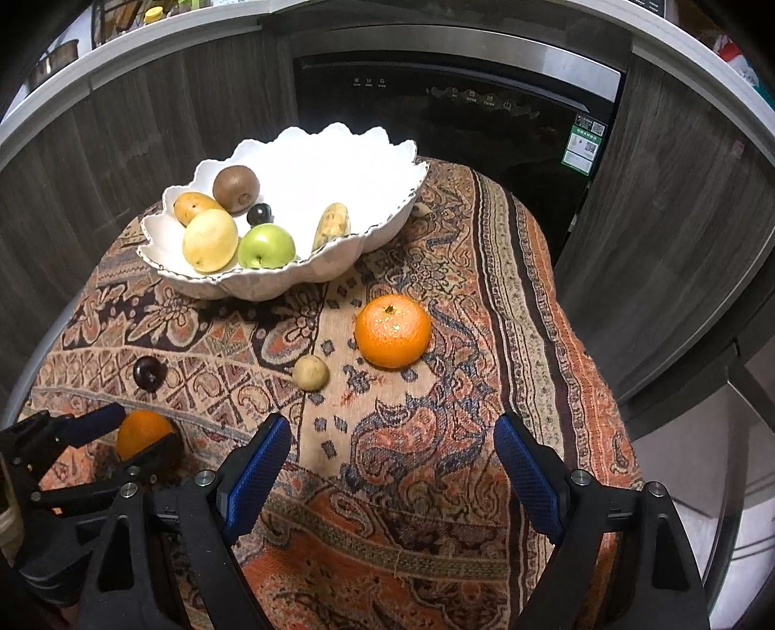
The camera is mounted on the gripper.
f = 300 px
Hey, which is nearer the camera, the black built-in appliance at [460, 111] or the dark plum at [148, 372]?
Answer:
Going with the dark plum.
What's the range from the camera to the small table at [509, 301]?
Answer:
I'd estimate 23.1 cm.
How much distance separates the camera from the small tan fruit at [310, 372]?
Answer:
17.5 cm or so.
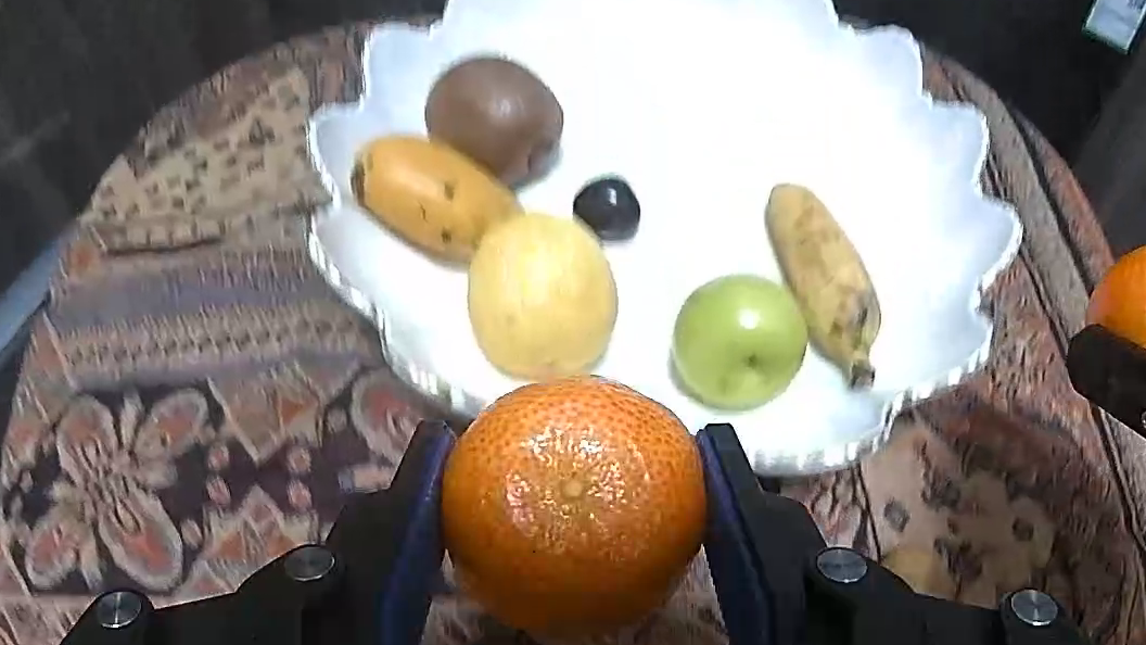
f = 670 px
Hey, which is nearer the camera, the yellow round fruit at [542, 295] or the white scalloped bowl at [908, 98]?
Answer:
Going with the yellow round fruit.
What's the range from the camera to the patterned cloth at [170, 402]?
Answer:
I'd estimate 24.2 cm.
How much distance separates the camera from the green apple at [740, 342]?
Answer:
21.7 cm or so.
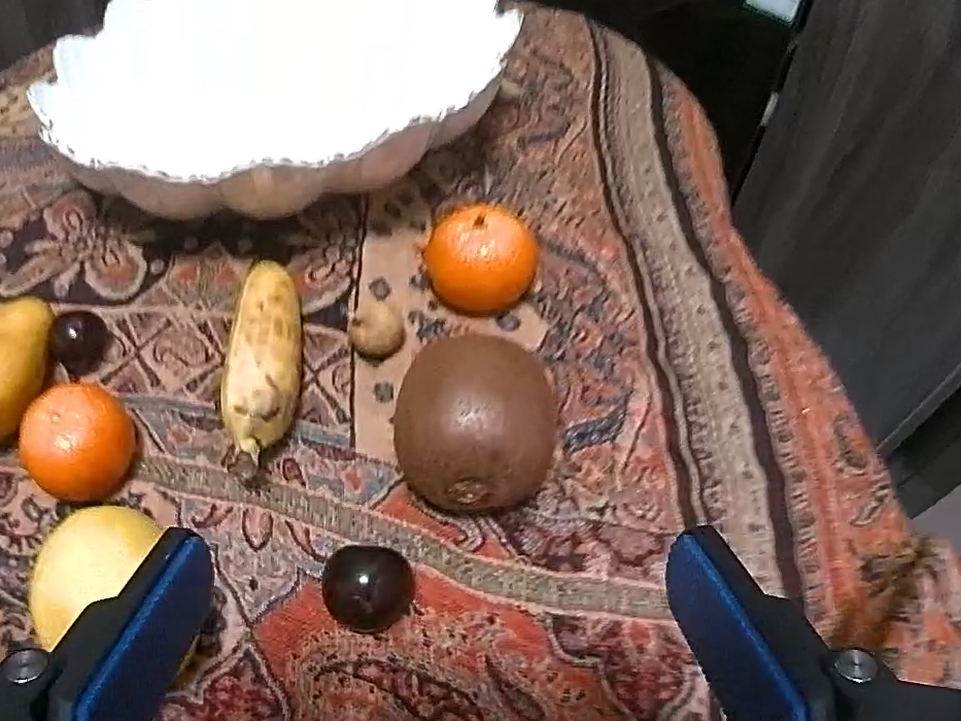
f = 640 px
Hey, which is nearer the camera, the white scalloped bowl at [274, 117] or the small tan fruit at [377, 328]?
Answer:
Going with the small tan fruit.
What's the range from the camera to the dark plum at [366, 586]?
Answer:
I'd estimate 18.7 cm.
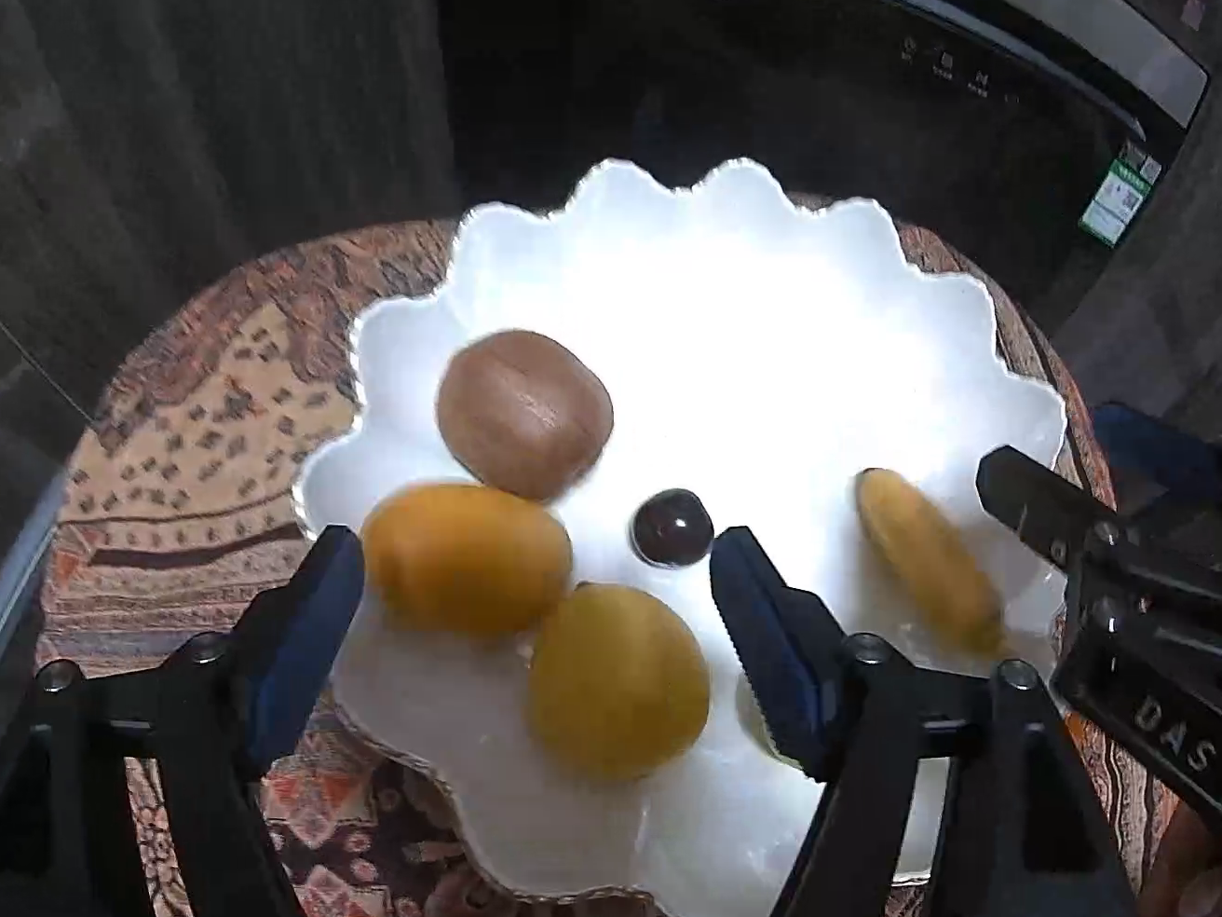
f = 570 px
Hey, which is nearer the camera, the white plate at [730, 274] or the kiwi at [525, 414]?
Answer:
Going with the kiwi.
